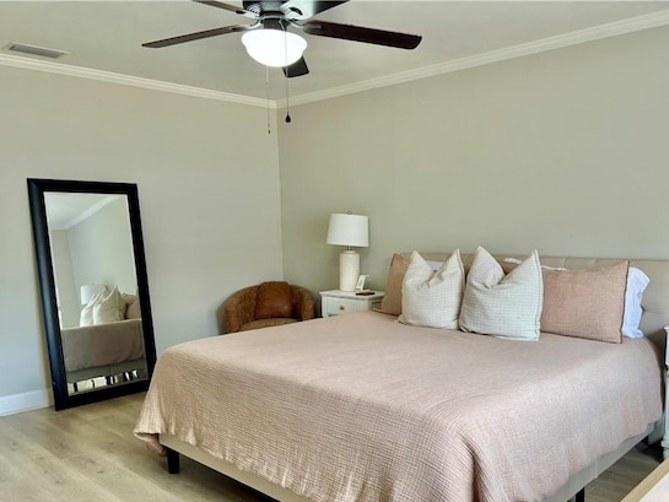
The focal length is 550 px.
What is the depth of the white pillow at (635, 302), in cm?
307.0
